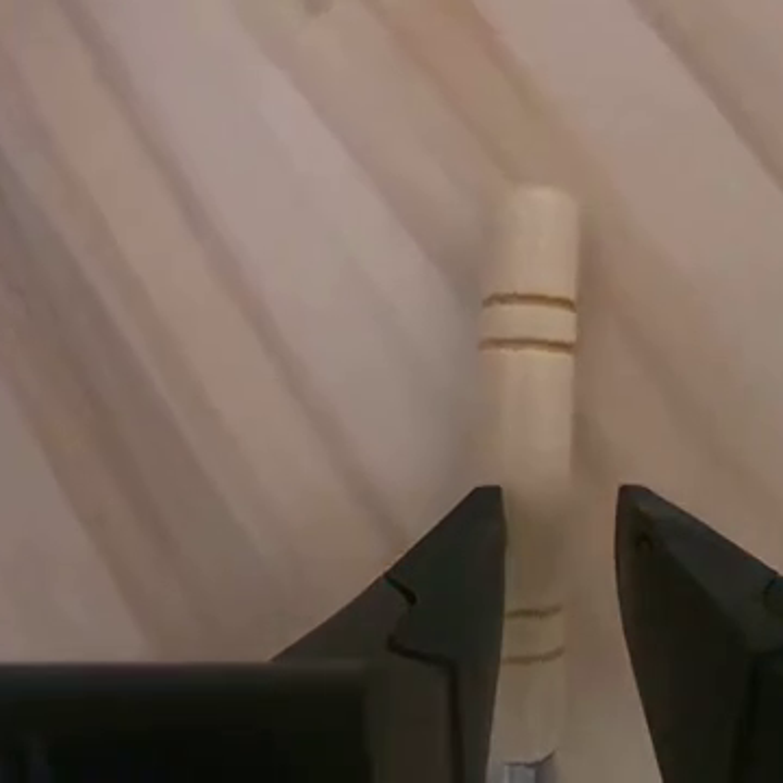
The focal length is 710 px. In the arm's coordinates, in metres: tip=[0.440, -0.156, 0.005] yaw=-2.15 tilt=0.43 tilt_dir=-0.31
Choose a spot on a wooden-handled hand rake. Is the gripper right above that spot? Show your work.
Wooden-handled hand rake: pixel (529, 346)
Spot straight below the gripper: (561, 514)
Offset right in the image: about -0.005 m
Offset up in the image: about 0.026 m
Image right, in the arm's axes = (cos(yaw), sin(yaw)) = (cos(-2.15), sin(-2.15)) = (-0.547, -0.837)
Image up, in the arm's axes = (-sin(yaw), cos(yaw)) = (0.837, -0.547)
Move = offset right * image right + offset up * image up = -0.005 * (-0.547, -0.837) + 0.026 * (0.837, -0.547) = (0.024, -0.010) m
New position = tip + move = (0.440, -0.156) + (0.024, -0.010) = (0.464, -0.166) m
Length of the move = sqrt(0.024^2 + (-0.010)^2) = 0.026 m
Lined up (within 0.02 m)? 0.026 >= 0.02, so no
